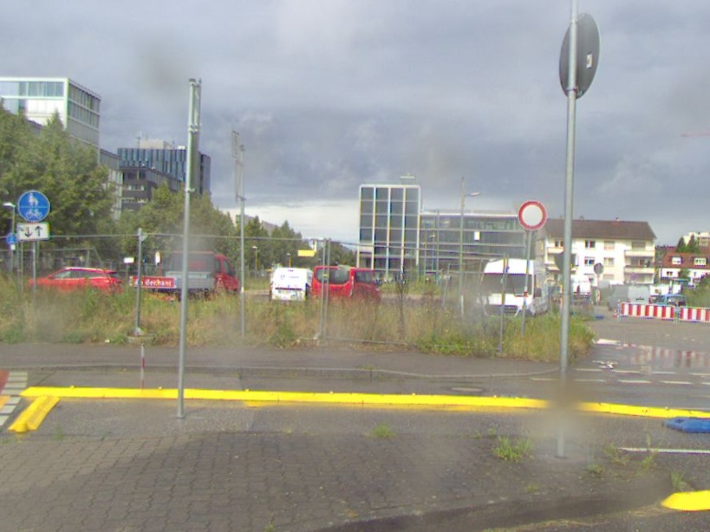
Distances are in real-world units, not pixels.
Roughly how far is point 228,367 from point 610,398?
18.2 feet

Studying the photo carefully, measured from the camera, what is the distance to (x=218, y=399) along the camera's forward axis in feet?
32.8

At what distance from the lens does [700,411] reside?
31.0ft

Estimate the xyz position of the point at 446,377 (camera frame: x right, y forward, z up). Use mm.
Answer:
(1794, 16687, -2094)

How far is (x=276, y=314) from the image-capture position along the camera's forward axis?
646 inches

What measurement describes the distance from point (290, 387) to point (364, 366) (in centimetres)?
336

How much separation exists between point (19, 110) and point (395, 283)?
51.8 meters

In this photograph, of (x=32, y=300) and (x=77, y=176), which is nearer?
(x=32, y=300)

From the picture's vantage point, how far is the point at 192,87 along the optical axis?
8483 mm

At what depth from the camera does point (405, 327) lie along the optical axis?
1665cm

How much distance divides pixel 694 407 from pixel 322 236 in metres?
8.16

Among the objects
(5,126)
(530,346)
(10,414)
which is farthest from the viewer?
(5,126)

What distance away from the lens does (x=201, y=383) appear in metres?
10.0

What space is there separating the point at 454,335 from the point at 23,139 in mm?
50311

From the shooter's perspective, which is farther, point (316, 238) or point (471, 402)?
point (316, 238)

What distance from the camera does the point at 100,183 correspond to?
7024cm

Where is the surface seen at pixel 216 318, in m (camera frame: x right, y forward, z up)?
(-2.65, 16.31, -0.96)

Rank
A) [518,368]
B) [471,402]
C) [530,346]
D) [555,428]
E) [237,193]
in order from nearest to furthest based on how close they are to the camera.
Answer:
[555,428], [471,402], [518,368], [237,193], [530,346]

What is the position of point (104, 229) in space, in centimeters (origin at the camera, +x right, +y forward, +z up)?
(-2309, 7849, 323)

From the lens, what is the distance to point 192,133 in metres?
8.59

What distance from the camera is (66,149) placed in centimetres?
6779

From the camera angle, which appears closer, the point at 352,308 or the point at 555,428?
the point at 555,428

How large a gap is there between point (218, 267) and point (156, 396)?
92.0 ft
